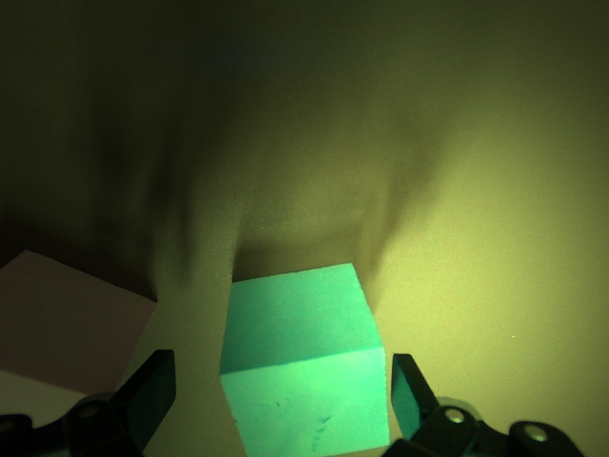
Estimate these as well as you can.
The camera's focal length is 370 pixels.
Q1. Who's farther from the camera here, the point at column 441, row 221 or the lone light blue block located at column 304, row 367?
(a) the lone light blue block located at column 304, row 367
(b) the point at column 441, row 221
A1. (b) the point at column 441, row 221

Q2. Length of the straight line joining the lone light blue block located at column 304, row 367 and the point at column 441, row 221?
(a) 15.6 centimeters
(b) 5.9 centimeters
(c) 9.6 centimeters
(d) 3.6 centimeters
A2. (c) 9.6 centimeters

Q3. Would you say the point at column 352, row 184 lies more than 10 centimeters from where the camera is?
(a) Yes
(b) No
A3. (a) Yes

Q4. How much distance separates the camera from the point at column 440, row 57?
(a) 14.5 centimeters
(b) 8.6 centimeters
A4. (a) 14.5 centimeters

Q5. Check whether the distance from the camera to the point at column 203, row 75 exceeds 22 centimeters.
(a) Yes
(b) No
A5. (b) No

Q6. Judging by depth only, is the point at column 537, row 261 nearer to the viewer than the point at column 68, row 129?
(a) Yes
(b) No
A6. (b) No

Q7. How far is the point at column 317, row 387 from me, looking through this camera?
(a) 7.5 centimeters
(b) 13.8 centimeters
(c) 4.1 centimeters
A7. (b) 13.8 centimeters

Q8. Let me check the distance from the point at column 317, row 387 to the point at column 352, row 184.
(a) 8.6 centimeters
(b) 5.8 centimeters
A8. (a) 8.6 centimeters

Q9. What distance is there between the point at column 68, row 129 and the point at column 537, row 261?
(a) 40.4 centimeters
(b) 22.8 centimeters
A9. (b) 22.8 centimeters

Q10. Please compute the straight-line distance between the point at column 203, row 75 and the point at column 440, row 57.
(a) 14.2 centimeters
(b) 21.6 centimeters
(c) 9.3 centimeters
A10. (c) 9.3 centimeters

